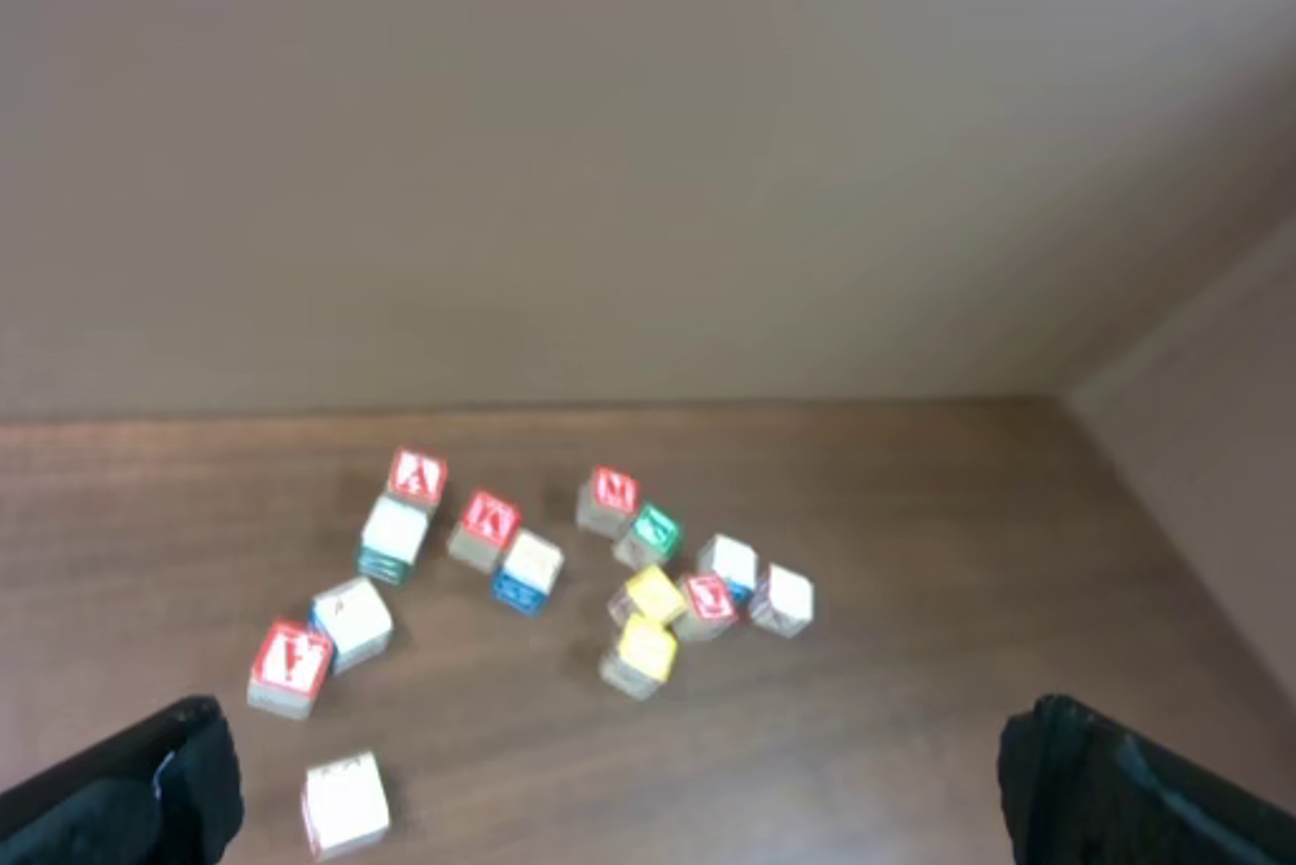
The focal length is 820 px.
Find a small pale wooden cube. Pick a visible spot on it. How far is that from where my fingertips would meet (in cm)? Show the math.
Where the fingertips would meet: pixel (625, 741), depth ≈ 9.5 cm
Small pale wooden cube: pixel (341, 800), depth ≈ 36.1 cm
Ahead = object depth - fingertip depth = 36.1 - 9.5 = 26.6 cm
Right of the fingertips ≈ -12.9 cm
Down from the fingertips ≈ 12.1 cm
Distance = √(ahead² + right² + down²) = √(26.6² + (-12.9)² + 12.1²) = 31.9 cm
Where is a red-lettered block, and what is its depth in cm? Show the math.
Position in the image: (296, 651)
Edge pixels: (271, 711), (307, 627)
Apparent size = √((307 - 271)² + (711 - 627)²) = 91 px
Real size ≈ 4.3 cm
Depth = focal length × real size / apparent size = 820 × 4.3 / 91 = 38.7 cm
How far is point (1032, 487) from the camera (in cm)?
80.4
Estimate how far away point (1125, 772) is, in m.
0.08
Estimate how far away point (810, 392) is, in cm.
72.9
